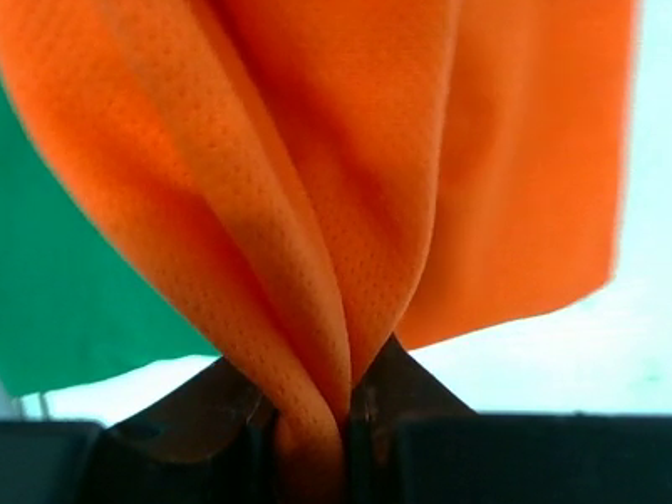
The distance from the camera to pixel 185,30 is 0.08m.
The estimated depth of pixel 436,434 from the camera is 0.03m.
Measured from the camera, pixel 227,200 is 0.08m away.
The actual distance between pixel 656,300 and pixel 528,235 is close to 0.08m.
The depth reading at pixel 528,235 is 0.22m.
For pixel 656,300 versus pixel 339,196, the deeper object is pixel 656,300.
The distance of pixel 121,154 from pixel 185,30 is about 0.02m.
